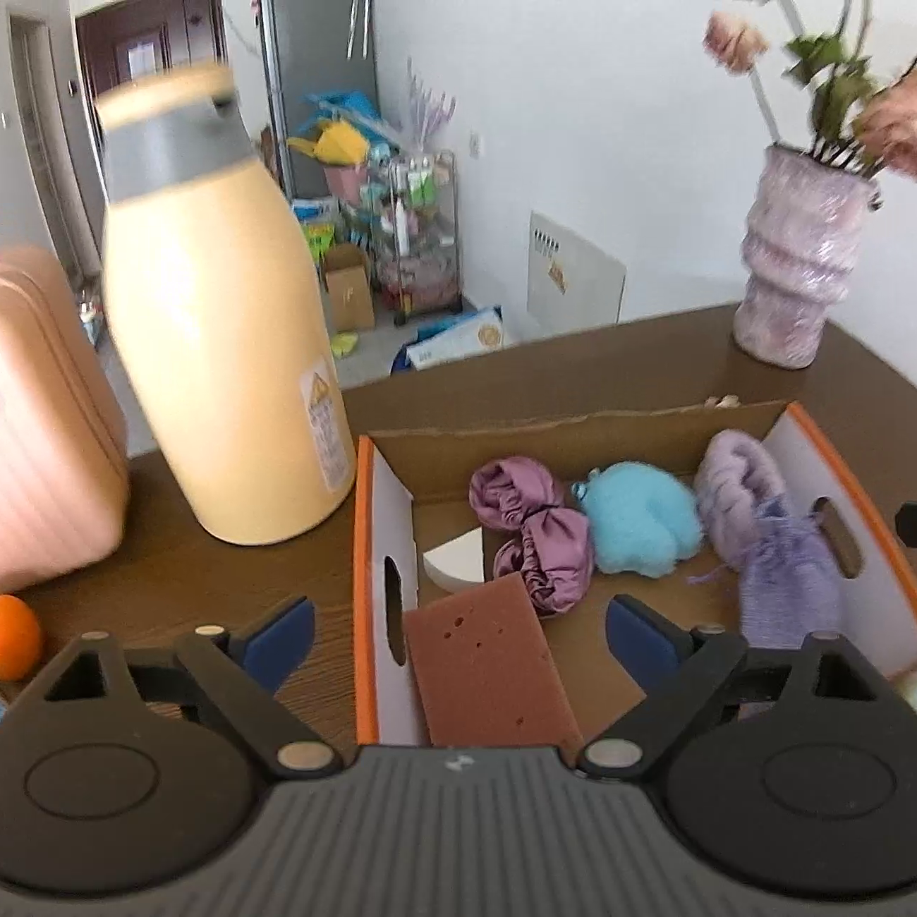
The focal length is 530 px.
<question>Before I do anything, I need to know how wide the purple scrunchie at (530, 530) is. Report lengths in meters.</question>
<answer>~0.058 meters</answer>
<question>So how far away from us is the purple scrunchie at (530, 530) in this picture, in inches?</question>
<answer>~12.3 inches</answer>
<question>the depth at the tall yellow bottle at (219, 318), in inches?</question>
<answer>~10.0 inches</answer>
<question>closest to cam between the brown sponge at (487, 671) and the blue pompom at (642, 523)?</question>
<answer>the brown sponge</answer>
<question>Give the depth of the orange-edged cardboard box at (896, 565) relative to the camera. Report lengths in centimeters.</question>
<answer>~25.0 centimeters</answer>
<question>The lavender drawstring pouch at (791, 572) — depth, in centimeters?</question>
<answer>~26.6 centimeters</answer>
